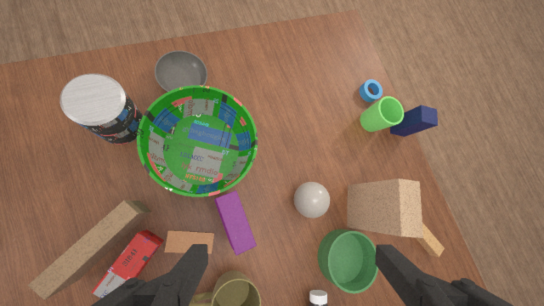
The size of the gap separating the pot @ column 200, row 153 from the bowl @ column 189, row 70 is 1.5 cm.
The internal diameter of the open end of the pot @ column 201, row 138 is 17.3 cm.
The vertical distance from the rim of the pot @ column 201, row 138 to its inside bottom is 7.1 cm.
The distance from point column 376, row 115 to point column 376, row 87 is 11.3 cm.
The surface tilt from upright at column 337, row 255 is 90 deg.
